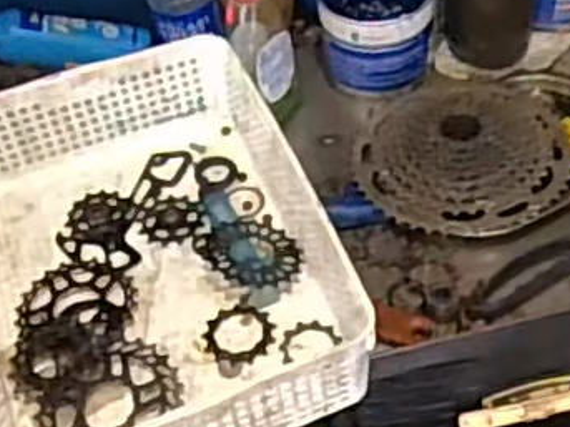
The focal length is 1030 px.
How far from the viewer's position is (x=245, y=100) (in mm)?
810

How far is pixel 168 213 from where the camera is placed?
31.90 inches

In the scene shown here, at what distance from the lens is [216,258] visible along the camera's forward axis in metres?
0.75

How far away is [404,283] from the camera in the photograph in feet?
2.54

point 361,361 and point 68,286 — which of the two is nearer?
point 361,361

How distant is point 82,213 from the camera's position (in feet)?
2.69

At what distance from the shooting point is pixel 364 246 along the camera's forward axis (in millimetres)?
804

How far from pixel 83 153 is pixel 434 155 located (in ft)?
0.94

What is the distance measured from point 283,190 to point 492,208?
16.1cm

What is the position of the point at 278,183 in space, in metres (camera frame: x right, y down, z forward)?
(-0.004, -0.023, 0.798)

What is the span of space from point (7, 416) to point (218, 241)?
0.19m

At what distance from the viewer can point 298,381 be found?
0.65m

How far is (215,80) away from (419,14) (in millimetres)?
183

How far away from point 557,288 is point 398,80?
10.14 inches

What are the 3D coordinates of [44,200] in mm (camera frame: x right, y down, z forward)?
(-188, -11, 832)

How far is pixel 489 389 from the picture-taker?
79.8cm

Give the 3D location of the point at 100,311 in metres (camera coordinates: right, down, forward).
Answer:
(-0.130, 0.070, 0.750)

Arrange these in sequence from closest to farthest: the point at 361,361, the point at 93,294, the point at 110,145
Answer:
the point at 361,361
the point at 93,294
the point at 110,145

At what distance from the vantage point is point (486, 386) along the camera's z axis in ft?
2.62

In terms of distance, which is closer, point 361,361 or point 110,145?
point 361,361

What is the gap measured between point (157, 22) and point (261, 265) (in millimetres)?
288

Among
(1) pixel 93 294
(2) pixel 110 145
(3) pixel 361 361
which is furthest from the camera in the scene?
(2) pixel 110 145

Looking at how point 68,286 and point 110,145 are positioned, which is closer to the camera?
point 68,286
